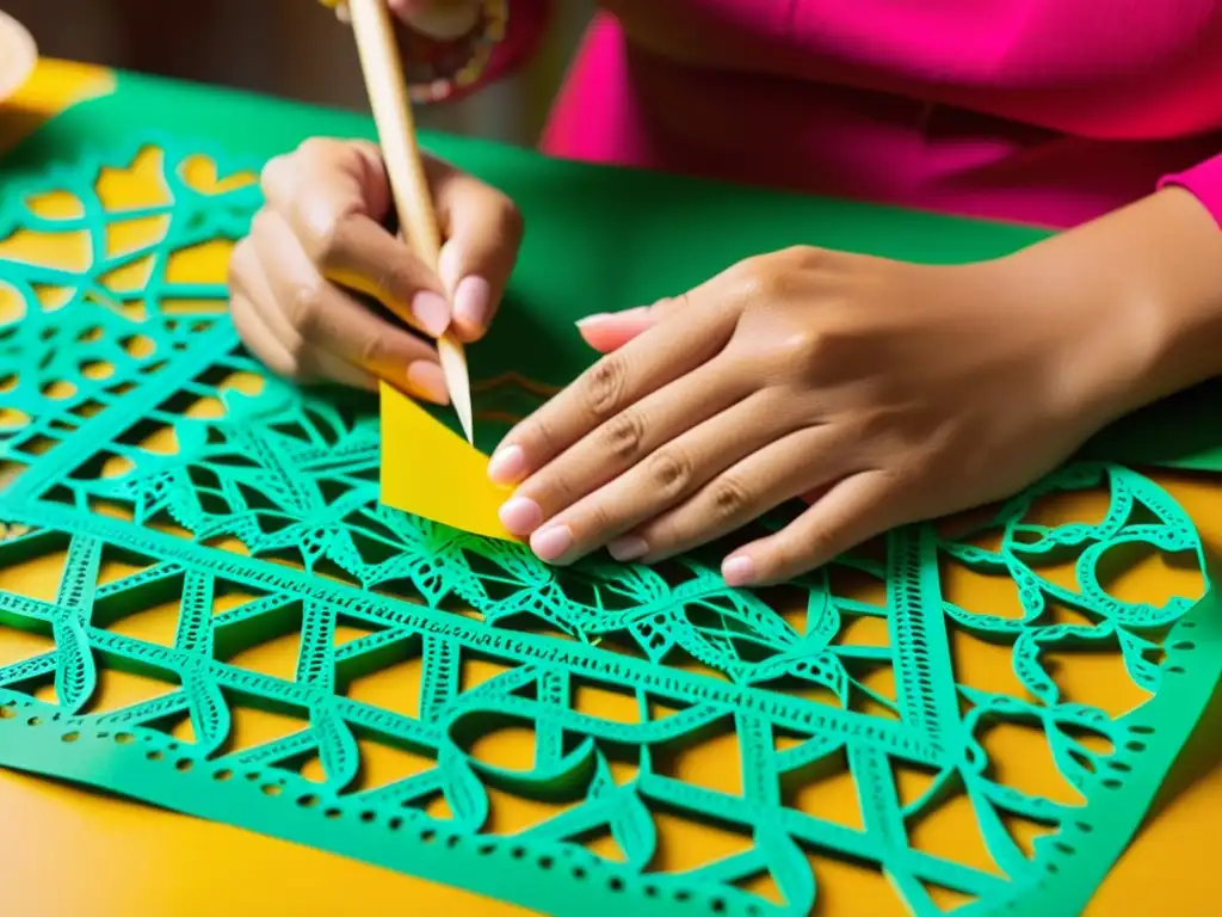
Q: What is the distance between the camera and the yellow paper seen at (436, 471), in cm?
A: 46.3 cm
